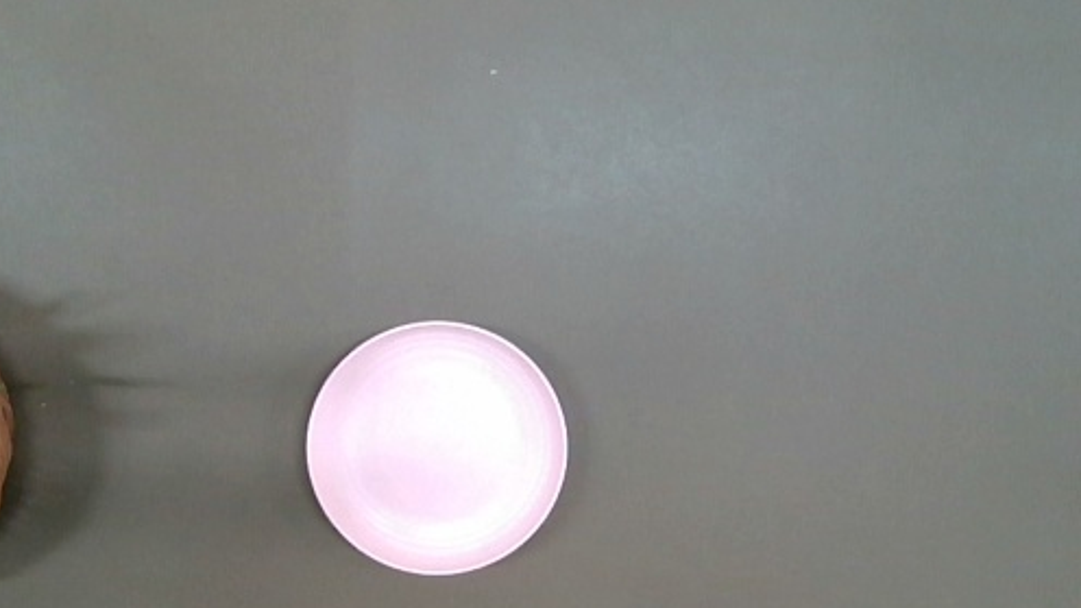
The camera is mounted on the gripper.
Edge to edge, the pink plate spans 19.5 cm.
